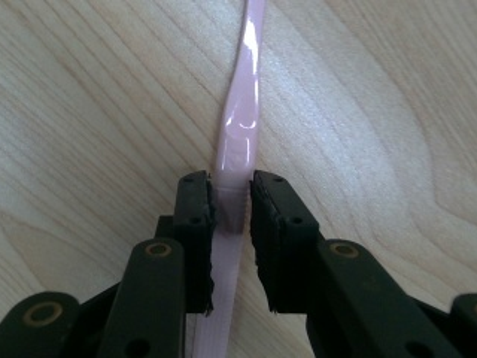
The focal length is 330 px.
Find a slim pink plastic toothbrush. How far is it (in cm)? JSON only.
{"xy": [239, 130], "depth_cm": 11.0}
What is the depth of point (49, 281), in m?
0.124
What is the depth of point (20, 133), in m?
0.113
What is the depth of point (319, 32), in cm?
10.6
